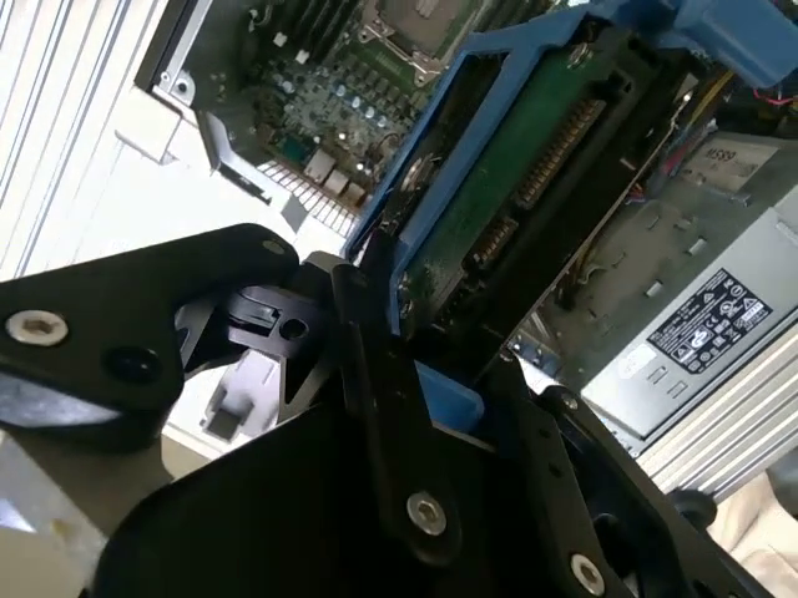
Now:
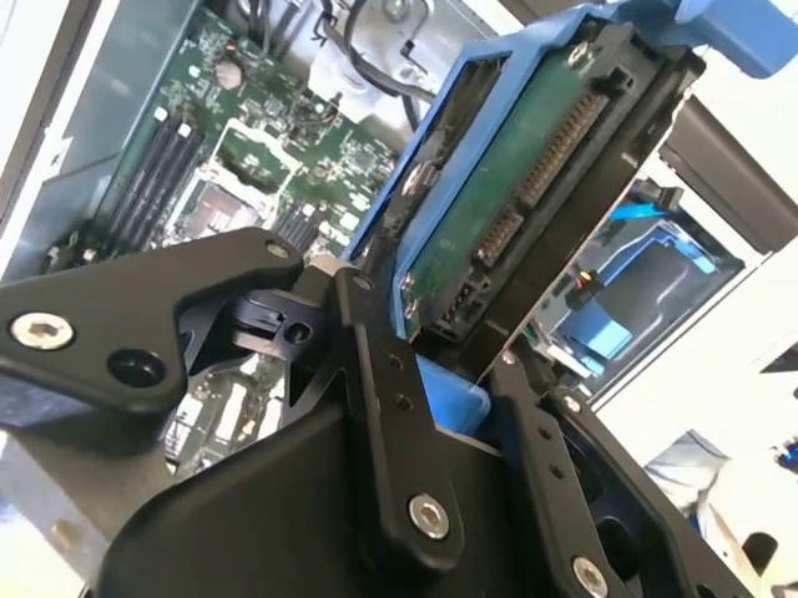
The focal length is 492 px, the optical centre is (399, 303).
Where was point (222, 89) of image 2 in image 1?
out of view
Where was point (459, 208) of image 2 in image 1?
moved
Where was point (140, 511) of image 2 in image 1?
on the gripper
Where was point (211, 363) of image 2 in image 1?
on the gripper
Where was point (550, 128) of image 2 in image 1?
moved
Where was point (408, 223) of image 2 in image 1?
moved
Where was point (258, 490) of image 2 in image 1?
on the gripper
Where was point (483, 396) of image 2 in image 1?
moved
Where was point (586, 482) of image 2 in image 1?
on the gripper
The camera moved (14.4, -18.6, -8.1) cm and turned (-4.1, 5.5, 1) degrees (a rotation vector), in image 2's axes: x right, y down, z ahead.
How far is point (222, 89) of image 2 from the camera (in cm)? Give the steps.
Match in image 1: out of view, so can't triangulate
Depth ~ 39.3 cm
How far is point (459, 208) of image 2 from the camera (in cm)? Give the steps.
Match in image 1: it moved, so can't triangulate
Depth ~ 12.3 cm
